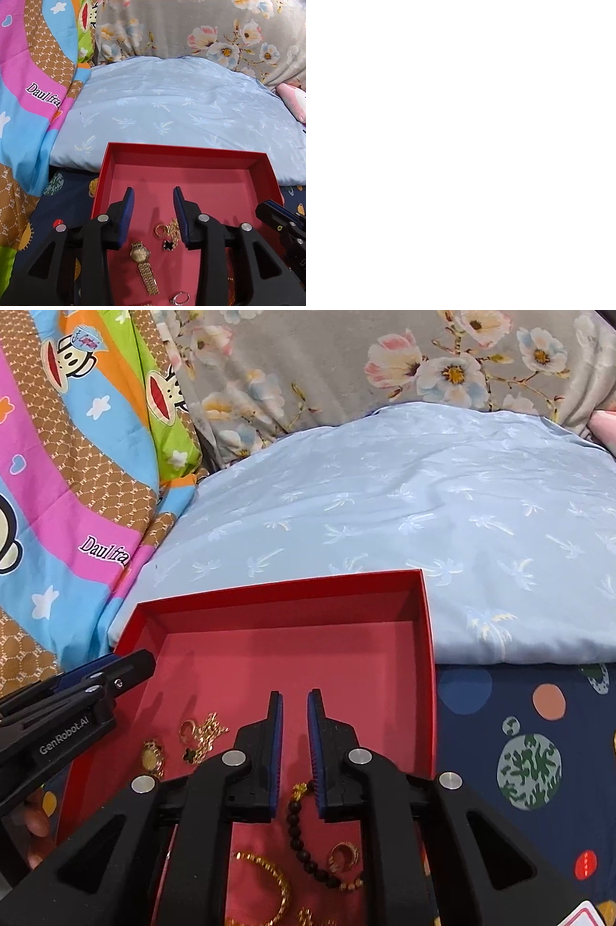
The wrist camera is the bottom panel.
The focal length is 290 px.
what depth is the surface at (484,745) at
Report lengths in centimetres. 15.0
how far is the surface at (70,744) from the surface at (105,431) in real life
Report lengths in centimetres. 67.4
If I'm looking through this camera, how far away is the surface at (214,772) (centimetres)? 6.8
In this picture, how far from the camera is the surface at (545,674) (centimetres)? 16.6
